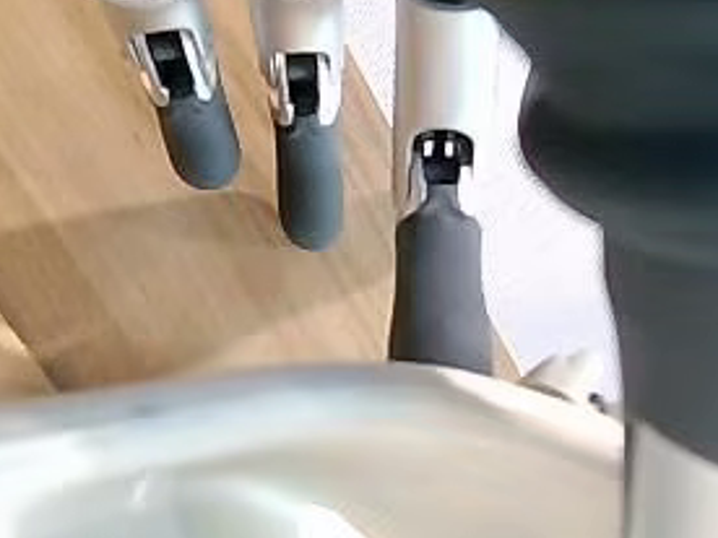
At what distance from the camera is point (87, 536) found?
3.57 inches

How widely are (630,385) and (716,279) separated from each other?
12 mm

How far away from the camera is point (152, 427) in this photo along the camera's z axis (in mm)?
83

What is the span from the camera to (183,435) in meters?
0.083

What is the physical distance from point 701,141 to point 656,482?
2.7cm

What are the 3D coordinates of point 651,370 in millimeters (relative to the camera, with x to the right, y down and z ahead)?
(20, 7, 55)

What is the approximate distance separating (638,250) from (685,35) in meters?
0.014

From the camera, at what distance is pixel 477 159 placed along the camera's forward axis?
0.134 meters

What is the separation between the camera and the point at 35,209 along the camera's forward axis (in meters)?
0.121

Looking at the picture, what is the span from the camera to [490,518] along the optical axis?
8.7 cm

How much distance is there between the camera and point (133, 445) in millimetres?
84

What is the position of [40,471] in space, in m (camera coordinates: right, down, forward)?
(-0.036, 0.023, 0.087)

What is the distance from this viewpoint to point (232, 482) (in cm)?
9.5

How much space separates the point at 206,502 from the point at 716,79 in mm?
76

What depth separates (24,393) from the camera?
0.116m

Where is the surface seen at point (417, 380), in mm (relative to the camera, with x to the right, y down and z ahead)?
(6, 12, 81)
